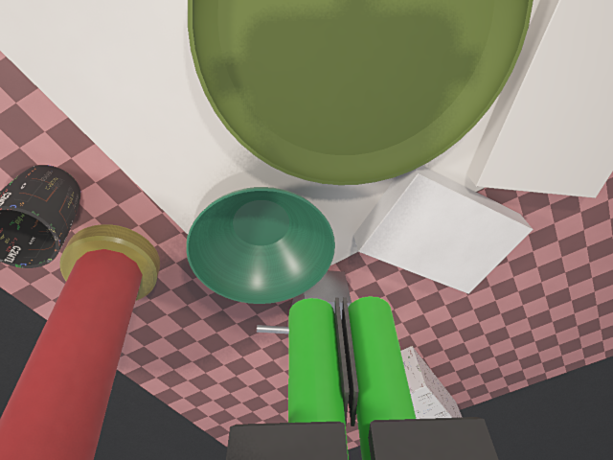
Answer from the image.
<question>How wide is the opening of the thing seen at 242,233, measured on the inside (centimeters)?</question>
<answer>Roughly 13.0 cm</answer>
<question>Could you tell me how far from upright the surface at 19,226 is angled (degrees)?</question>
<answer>Roughly 4 degrees</answer>
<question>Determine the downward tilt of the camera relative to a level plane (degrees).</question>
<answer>Roughly 53 degrees</answer>
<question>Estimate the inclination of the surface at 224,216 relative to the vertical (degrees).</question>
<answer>Roughly 49 degrees</answer>
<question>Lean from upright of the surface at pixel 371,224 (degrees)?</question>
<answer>Roughly 1 degree</answer>
